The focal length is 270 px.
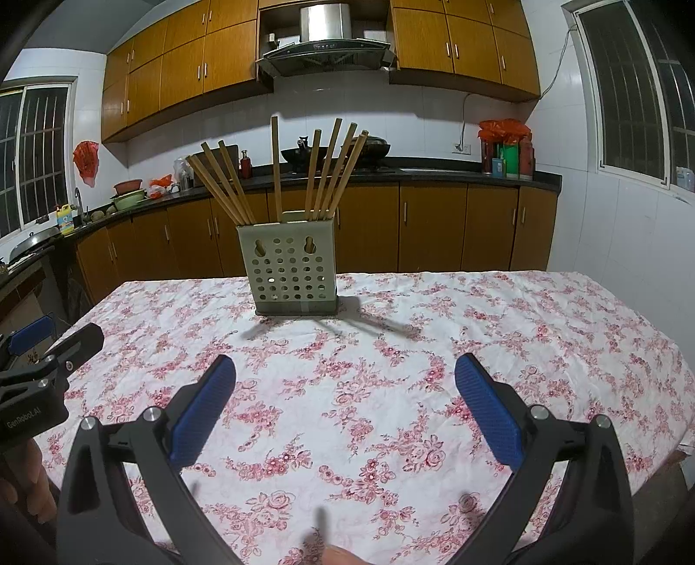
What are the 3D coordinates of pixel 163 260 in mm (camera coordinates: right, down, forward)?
(-1329, -165, 1624)

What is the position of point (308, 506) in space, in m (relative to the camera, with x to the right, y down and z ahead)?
(-0.028, 0.169, 0.149)

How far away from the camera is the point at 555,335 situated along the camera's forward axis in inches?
11.83

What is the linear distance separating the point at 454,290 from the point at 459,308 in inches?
2.44

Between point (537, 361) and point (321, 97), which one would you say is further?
point (321, 97)

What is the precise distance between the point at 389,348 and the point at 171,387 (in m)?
0.275

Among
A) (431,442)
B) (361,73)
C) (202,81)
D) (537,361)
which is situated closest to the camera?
(431,442)

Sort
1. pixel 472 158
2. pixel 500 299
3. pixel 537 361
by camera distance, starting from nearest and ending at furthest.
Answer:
pixel 537 361 < pixel 500 299 < pixel 472 158

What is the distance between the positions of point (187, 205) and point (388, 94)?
1634 mm

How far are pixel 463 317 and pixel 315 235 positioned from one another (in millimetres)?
247

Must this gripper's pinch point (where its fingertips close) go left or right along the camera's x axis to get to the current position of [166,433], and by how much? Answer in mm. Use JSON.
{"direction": "left", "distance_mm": 54}

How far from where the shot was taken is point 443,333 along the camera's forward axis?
1.129ft

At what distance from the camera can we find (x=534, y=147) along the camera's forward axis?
1.502 m

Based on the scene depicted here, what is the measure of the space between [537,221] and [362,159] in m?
1.248

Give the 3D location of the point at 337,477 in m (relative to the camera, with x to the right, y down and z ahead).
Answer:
(-0.006, 0.156, 0.173)

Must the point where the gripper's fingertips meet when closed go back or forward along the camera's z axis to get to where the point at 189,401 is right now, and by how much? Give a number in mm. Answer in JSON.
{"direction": "back", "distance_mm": 57}

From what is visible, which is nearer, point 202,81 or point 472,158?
point 202,81

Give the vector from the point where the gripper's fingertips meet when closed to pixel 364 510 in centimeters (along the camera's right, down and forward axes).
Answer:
(1.3, 13.3, 1.6)

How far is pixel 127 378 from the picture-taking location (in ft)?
0.827

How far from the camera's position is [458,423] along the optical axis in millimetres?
210

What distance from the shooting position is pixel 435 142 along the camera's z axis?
1.771 metres

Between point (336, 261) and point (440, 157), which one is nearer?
point (336, 261)

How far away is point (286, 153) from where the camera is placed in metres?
1.527

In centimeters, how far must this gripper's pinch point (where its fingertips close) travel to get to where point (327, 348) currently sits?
20.4

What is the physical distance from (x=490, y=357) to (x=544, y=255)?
1796 mm

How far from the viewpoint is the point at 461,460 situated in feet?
0.571

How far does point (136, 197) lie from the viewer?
1.724 metres
